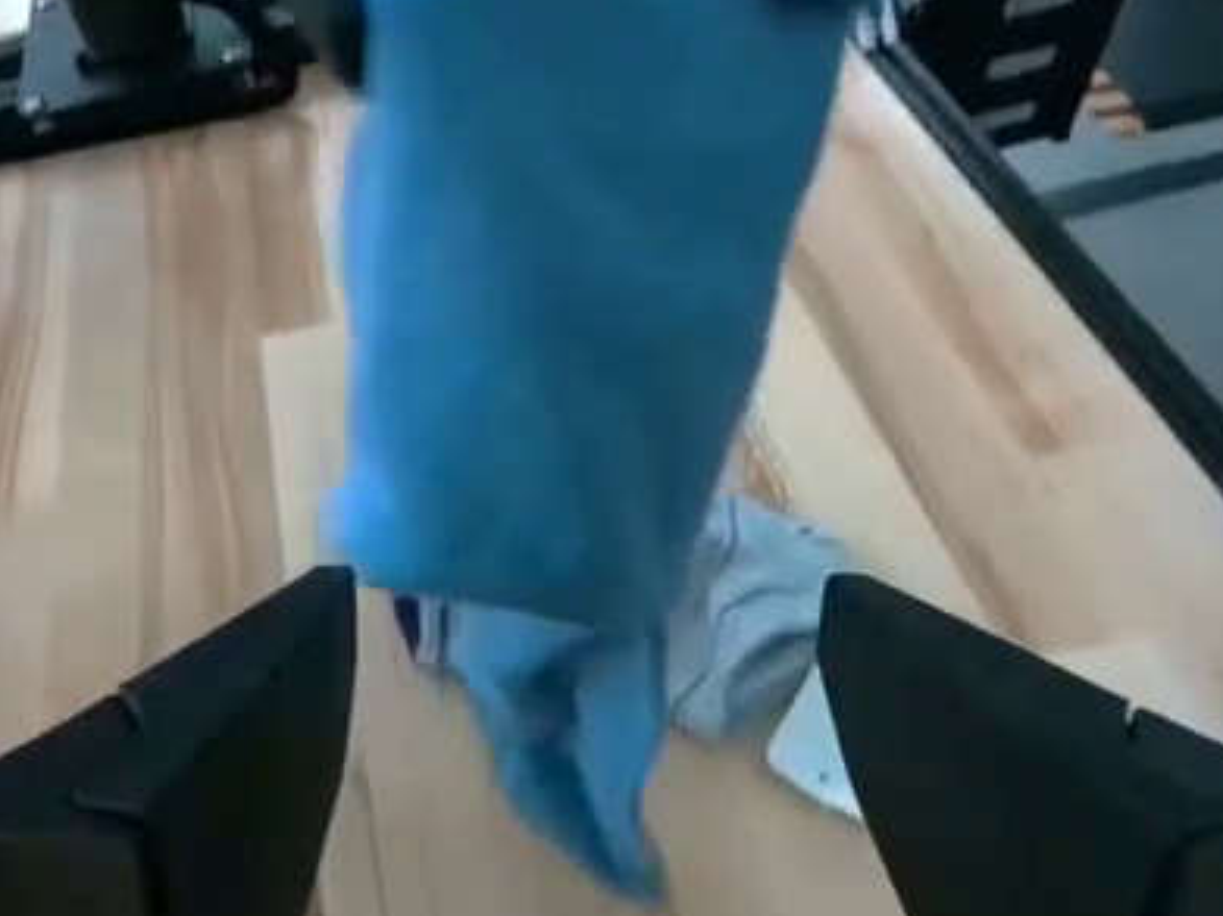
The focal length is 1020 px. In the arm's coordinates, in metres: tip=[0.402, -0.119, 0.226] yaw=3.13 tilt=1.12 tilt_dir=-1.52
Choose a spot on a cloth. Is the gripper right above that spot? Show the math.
Cloth: pixel (608, 23)
Spot straight below the gripper: (609, 796)
Gap right in the picture ≈ 0.007 m
Gap up in the picture ≈ 0.041 m
Picture right, in the arm's axes = (cos(yaw), sin(yaw)) = (cos(3.13), sin(3.13)) = (-1.000, 0.012)
Picture up, in the arm's axes = (-sin(yaw), cos(yaw)) = (-0.012, -1.000)
Move = gap right × picture right + gap up × picture up = 0.007 × (-1.000, 0.012) + 0.041 × (-0.012, -1.000) = (-0.007, -0.041) m
Goal = tip + move = (0.402, -0.119) + (-0.007, -0.041) = (0.395, -0.160) m
Distance to move = √((-0.007)² + (-0.041)²) = 0.042 m
Lined up (within 0.02 m)? 0.042 ≥ 0.02, so no
